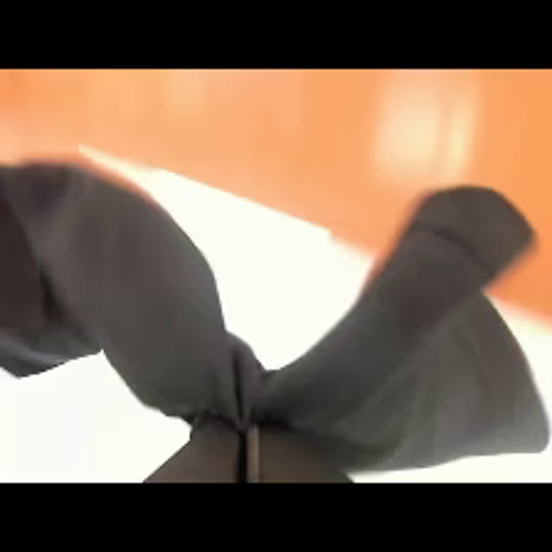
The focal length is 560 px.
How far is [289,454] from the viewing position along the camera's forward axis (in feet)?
0.48
